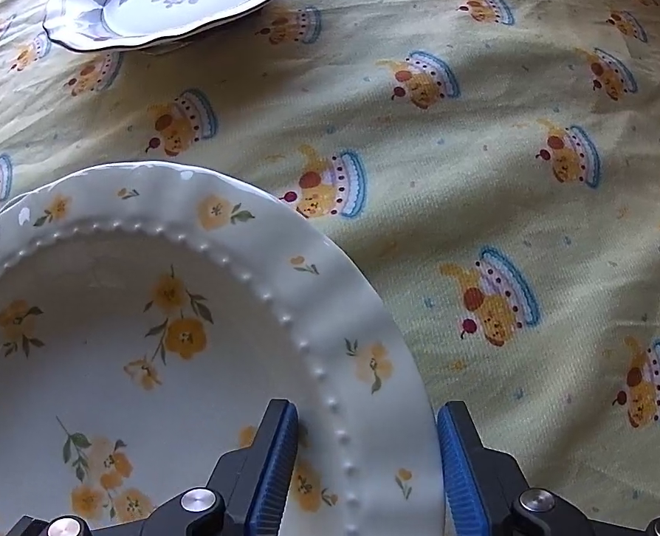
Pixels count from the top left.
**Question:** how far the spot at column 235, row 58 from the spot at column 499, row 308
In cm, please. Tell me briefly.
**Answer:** Best guess: 17.8 cm.

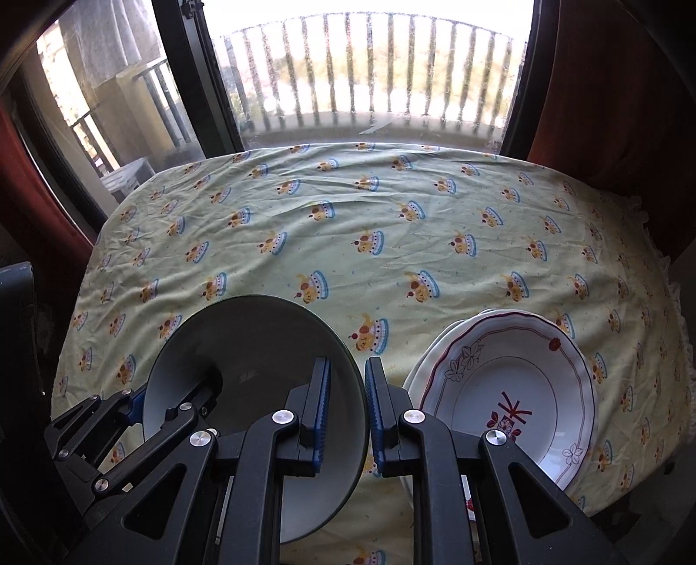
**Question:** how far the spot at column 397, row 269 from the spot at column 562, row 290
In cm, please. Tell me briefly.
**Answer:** Best guess: 22.1 cm.

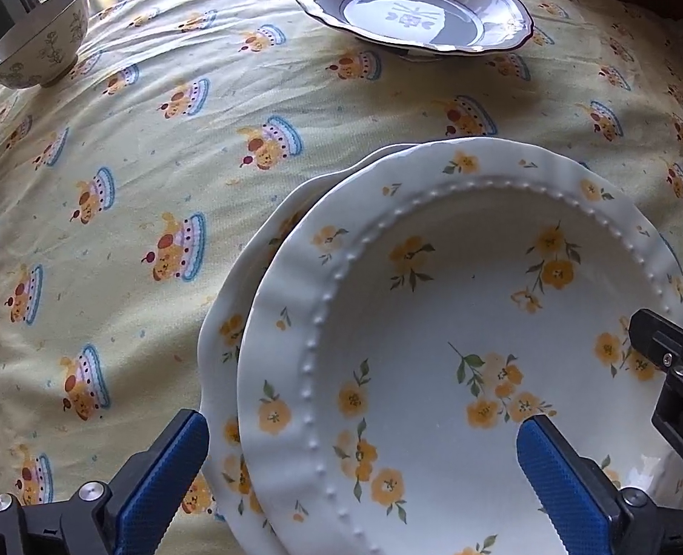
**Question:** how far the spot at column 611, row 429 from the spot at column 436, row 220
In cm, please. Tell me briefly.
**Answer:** Best guess: 12.3 cm.

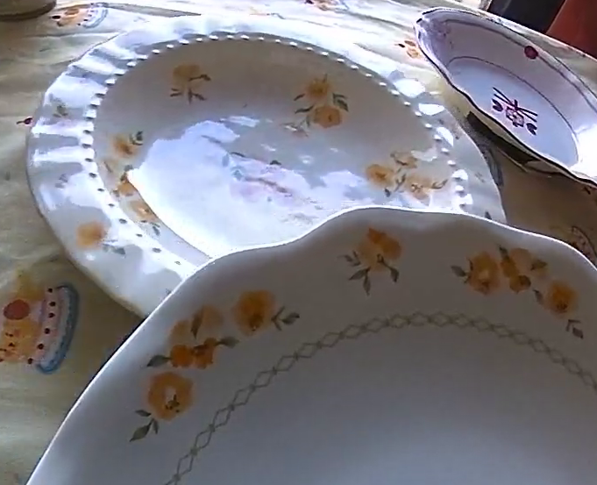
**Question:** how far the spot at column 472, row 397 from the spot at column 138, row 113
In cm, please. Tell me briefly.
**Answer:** Best guess: 18.1 cm.

